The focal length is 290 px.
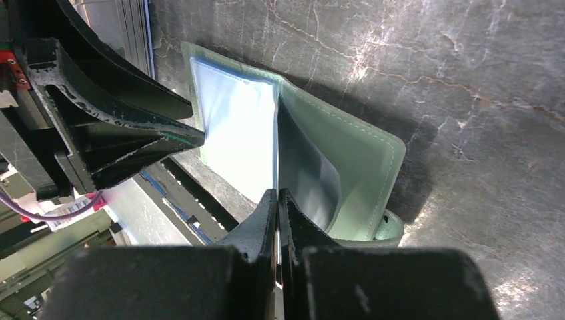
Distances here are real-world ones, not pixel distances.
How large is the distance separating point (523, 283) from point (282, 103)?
134 millimetres

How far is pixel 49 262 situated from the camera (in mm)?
4243

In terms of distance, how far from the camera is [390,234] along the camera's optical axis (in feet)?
0.476

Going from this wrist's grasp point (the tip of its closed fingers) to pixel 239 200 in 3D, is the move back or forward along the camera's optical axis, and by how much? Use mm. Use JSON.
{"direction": "forward", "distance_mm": 104}

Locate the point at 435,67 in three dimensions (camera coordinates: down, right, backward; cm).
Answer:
(-3.4, 5.5, -10.3)

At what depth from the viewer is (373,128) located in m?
0.130

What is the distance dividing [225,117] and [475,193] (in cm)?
14.8

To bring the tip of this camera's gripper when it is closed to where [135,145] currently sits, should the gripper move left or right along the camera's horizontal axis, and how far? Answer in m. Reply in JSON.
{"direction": "left", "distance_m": 0.091}

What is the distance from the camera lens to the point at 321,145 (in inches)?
5.97

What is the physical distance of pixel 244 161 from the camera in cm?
20.4

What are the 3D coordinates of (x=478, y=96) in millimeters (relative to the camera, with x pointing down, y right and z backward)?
(-22, 68, -98)

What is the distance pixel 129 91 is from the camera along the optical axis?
0.185 m

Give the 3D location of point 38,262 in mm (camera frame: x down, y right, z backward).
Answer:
(1489, -3566, -4200)

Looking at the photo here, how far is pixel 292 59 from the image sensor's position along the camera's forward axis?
0.143m

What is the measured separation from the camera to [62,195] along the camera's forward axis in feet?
0.534

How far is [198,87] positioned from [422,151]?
153mm

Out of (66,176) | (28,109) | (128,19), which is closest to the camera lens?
(28,109)

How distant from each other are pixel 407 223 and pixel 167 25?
20.1cm

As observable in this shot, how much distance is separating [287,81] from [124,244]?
0.831 meters

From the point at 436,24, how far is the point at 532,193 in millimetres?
68

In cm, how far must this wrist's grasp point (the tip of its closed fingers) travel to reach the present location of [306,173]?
2.3

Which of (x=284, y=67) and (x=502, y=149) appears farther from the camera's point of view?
(x=284, y=67)

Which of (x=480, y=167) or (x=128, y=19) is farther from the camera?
(x=128, y=19)

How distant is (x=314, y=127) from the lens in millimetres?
149

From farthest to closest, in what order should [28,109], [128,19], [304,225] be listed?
[128,19] > [28,109] > [304,225]

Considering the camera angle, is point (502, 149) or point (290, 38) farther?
point (290, 38)

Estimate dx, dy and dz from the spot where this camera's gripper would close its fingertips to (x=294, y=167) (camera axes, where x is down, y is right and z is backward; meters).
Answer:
(-0.013, 0.009, -0.017)
